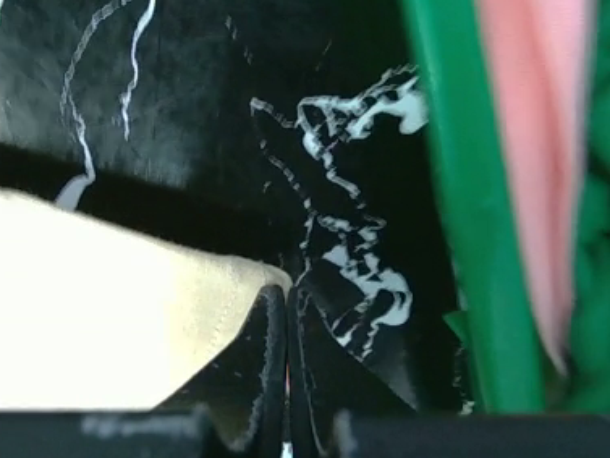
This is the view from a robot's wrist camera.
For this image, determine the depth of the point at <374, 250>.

7.2 inches

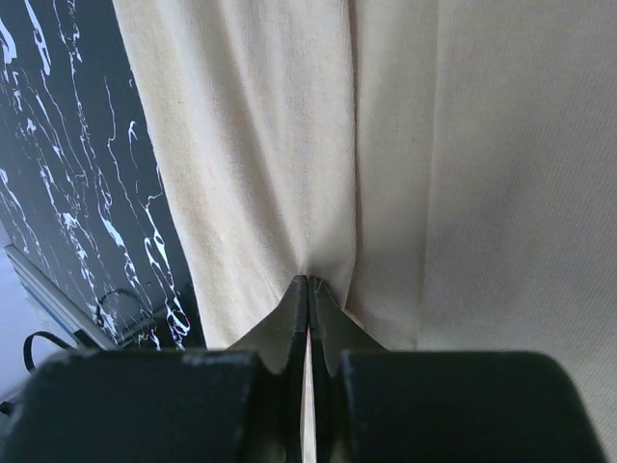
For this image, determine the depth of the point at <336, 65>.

4.1 inches

